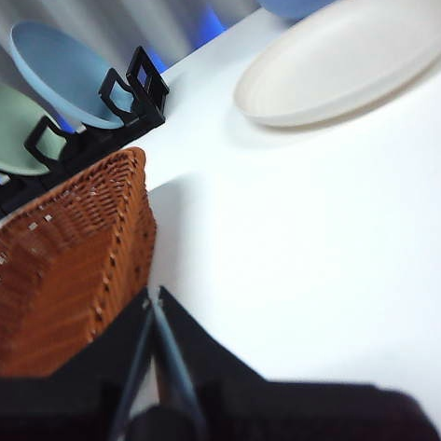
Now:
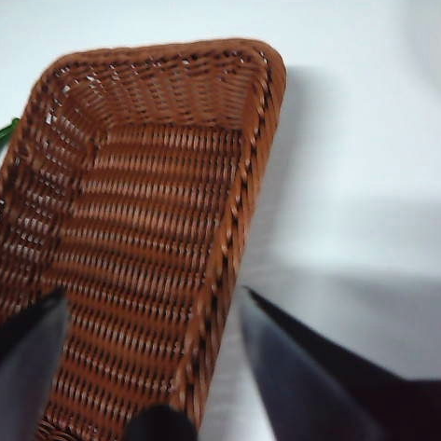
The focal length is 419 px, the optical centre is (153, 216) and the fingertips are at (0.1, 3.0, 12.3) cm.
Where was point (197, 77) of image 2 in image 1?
[98, 188]
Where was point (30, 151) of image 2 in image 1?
out of view
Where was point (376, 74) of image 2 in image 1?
[216, 161]
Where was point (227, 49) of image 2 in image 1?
[110, 158]
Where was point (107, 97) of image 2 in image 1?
[44, 236]
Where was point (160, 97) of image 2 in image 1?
[80, 217]
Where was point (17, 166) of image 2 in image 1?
out of view
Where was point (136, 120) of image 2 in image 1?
[69, 246]
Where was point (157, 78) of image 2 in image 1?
[74, 203]
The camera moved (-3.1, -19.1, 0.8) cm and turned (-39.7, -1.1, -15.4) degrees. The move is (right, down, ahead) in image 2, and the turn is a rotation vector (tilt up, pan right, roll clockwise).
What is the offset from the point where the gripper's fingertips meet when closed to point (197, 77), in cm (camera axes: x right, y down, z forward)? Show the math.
Match in image 1: (98, 188)
Lens distortion: small
Corrected for the turn = (98, 188) rotated by (39.7, 1.1, 15.4) degrees = (150, -198)
Disparity in y = -198 - 77 = -275 px
Pixels from centre = -198 - 216 = -414 px
Depth = (focal length · move down - pixels from centre · move ahead) / disparity = (419 · (-19.1) - (-414) · 0.8) / (-275) = (-8002.9 - (-331.2)) / (-275) = -7671.7 / (-275) = 27.9 cm
Right of the camera = (x - centre x) · depth / focal length = (197 - 153) · 27.9 / 419 = 2.9 cm
Down from the camera = (y - centre y) · depth / focal length = (77 - 216) · 27.9 / 419 = -9.3 cm
From the fingertips = (right, down, depth) - fingertips = (2.9, -9.3, 27.9) - (0.1, 3.0, 12.3) = (2.8, -12.3, 15.6) cm
Between the fingers? no
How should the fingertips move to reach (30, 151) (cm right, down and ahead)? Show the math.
Match in image 1: out of view, so can't triangulate
Estimated depth ≈ 31.7 cm
Right of the camera = (x - centre x) · depth / focal length = (30 - 153) · 31.7 / 419 = -9.3 cm
Down from the camera = (y - centre y) · depth / focal length = (151 - 216) · 31.7 / 419 = -4.9 cm
From the fingertips = (right, down, depth) - fingertips = (-9.3, -4.9, 31.7) - (0.1, 3.0, 12.3) = (-9.4, -7.9, 19.4) cm
Between the fingers? no
